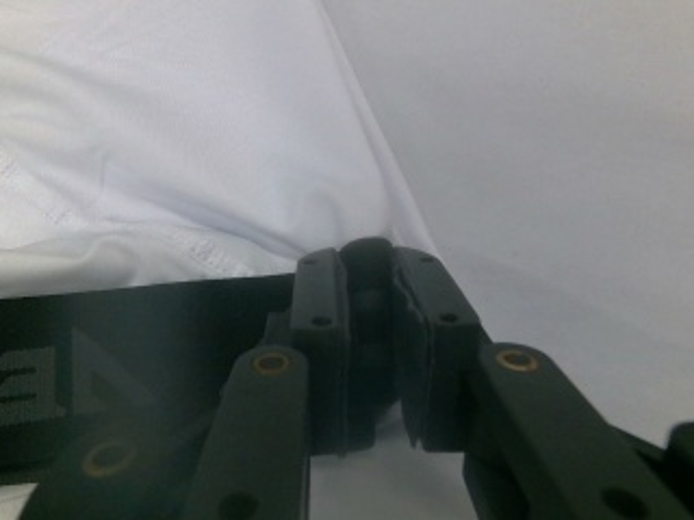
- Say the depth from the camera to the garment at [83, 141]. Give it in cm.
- Close to 15.9 cm.
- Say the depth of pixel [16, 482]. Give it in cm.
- Close to 9.6 cm.
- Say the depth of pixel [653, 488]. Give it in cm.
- Close to 4.9 cm.
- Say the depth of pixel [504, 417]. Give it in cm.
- Close to 6.1 cm.
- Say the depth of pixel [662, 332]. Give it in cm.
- Close to 11.9 cm.
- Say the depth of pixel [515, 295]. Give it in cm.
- Close to 12.6 cm.
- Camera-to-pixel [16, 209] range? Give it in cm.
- Pixel [16, 209] sits about 15.3 cm away.
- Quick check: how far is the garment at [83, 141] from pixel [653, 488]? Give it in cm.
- It comes to 17.7 cm.
